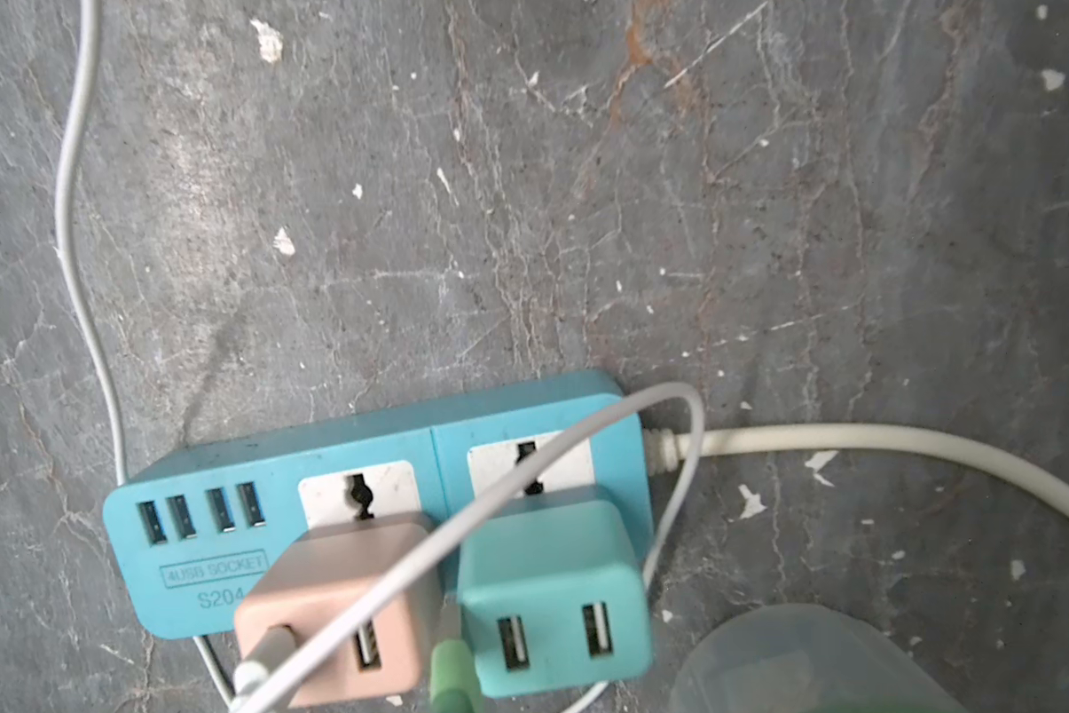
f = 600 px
Query: Which is the more faraway one, the port at column 514, row 648 or the power strip at column 201, row 522?
Result: power strip
Query: In this image, is the teal adapter at column 550, row 578 narrower than 1.5 cm?
Result: no
Query: How distant is the power strip at column 201, row 522 from the teal adapter at column 550, row 578 in cm? Digits only.
Result: 10.6
